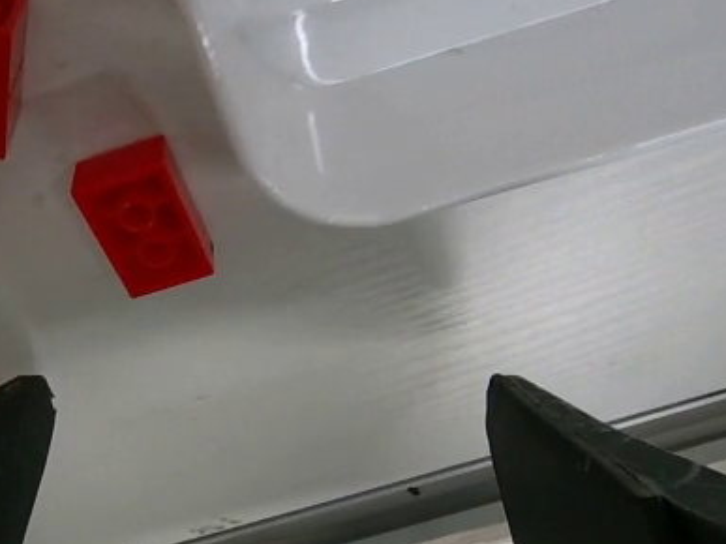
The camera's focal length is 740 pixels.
For this image, determine the depth of the spot at (556,295). Tell me briefly.
=> 162 mm or so.
the depth at the spot at (559,2)? Tell me briefly.
=> 116 mm.
For this image, determine the depth of the spot at (62,120). Tell me briefly.
=> Around 115 mm.
Between the spot at (0,173) and the spot at (423,278), what's closest to the camera? Answer in a sentence.
=> The spot at (0,173) is nearer.
How far off is the spot at (381,338) from the spot at (556,295)? Answer in a sentence.
=> I'd say 38 mm.
Relative to the camera, is the spot at (199,177) nearer than the spot at (381,338)? Answer yes or no.
=> yes
